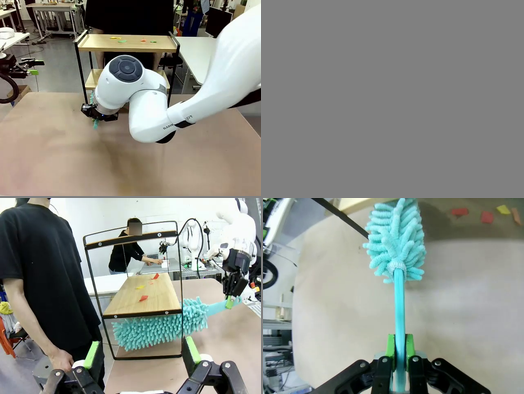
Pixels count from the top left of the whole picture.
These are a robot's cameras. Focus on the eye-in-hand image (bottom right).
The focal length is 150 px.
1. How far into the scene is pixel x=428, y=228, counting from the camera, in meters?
0.283 meters
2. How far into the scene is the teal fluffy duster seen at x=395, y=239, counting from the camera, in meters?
0.138 meters
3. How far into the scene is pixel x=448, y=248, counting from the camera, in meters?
0.261 meters
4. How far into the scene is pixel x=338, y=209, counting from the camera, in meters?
0.167 meters
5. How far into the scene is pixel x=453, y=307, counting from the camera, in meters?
0.248 meters
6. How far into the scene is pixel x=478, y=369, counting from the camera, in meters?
0.213 meters
